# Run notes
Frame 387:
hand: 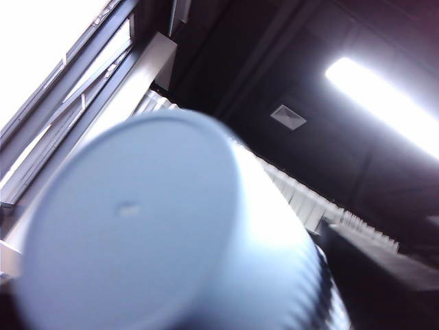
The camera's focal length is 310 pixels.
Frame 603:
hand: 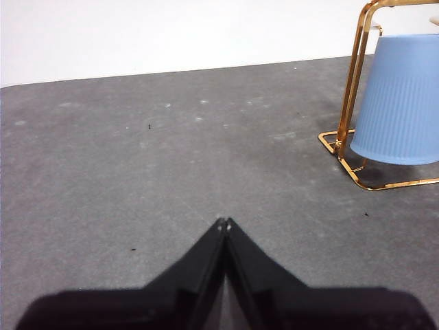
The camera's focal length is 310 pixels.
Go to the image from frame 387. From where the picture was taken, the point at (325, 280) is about 0.091 m away.
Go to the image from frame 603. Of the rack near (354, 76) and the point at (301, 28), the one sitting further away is the point at (301, 28).
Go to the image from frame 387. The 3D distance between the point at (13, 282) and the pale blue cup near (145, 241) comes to 0.034 m.
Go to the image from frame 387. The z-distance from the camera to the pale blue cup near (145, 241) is 0.070 m.
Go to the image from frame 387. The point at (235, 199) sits 0.072 m from the camera.
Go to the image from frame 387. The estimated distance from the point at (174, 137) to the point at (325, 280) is 0.060 m.
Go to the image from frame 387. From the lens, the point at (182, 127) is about 0.085 m away.
